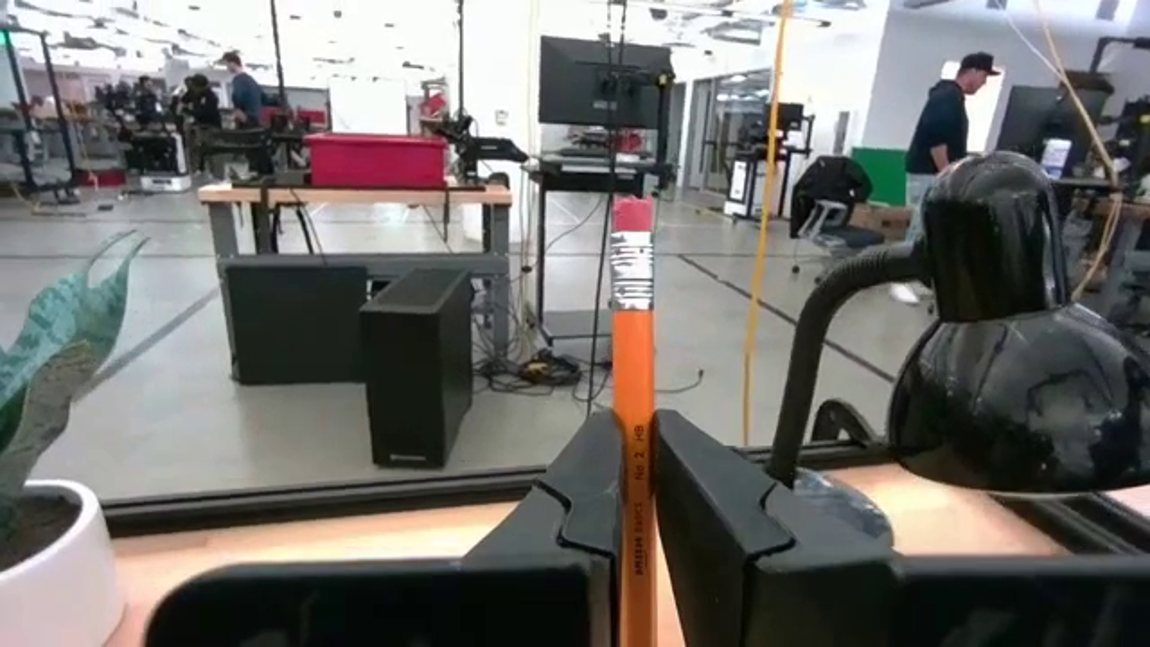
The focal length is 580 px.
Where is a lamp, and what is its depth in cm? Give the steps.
Location: (1025, 385)
Opposite edges: (959, 484), (981, 157)
Size in pixels = sqrt((981 - 959)^2 + (484 - 157)^2) = 328 px
Physical size ≈ 16.2 cm
Distance from the camera = focal length * physical size / size in pixels = 580 * 16.2 / 328 = 28.6 cm
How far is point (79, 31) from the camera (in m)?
4.82
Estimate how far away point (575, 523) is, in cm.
6.5
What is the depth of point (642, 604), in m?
0.10
